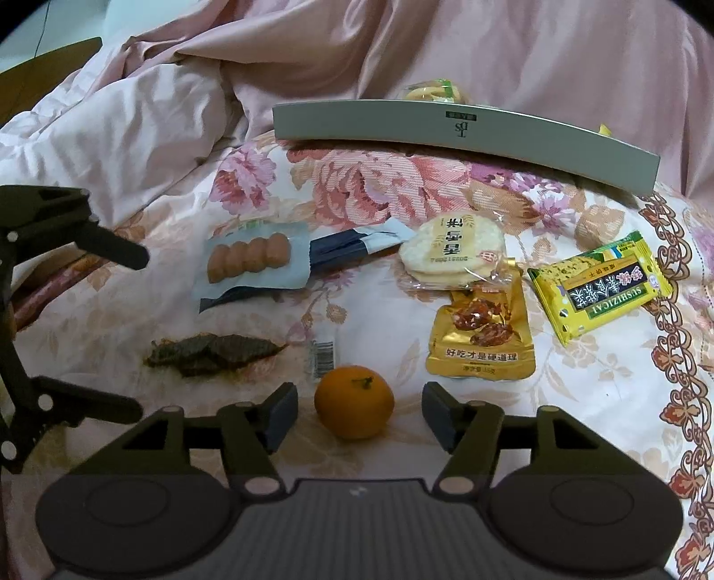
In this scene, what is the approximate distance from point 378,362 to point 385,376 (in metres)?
0.010

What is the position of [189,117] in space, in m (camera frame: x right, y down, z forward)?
(-0.221, -0.250, 0.333)

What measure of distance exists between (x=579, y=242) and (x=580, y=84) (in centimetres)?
37.7

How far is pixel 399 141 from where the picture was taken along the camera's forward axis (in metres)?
0.248

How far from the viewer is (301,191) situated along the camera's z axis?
30.7 centimetres

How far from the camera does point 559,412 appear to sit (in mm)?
80

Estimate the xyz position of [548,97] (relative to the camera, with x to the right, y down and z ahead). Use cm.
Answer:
(29.9, -33.9, 38.1)

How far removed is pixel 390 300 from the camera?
219 mm

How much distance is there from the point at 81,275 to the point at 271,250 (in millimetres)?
228

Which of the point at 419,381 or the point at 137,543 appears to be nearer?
the point at 137,543

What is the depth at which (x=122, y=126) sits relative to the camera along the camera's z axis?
0.253 m

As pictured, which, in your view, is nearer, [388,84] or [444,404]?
[444,404]

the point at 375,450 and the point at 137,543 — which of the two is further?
the point at 375,450

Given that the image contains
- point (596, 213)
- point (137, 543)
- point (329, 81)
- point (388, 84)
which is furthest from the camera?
point (388, 84)

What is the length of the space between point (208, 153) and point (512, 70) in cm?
48.5

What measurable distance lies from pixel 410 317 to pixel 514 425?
12.8 cm

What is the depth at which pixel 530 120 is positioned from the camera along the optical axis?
187 mm

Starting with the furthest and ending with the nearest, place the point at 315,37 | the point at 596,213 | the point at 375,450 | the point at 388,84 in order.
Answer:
the point at 388,84 > the point at 315,37 > the point at 596,213 > the point at 375,450

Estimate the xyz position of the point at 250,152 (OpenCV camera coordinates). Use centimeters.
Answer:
(-12.4, -17.8, 32.8)

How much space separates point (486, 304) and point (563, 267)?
65mm

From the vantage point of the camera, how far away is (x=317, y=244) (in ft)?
0.808

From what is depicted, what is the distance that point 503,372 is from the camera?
169mm

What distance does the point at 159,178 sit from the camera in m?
0.322
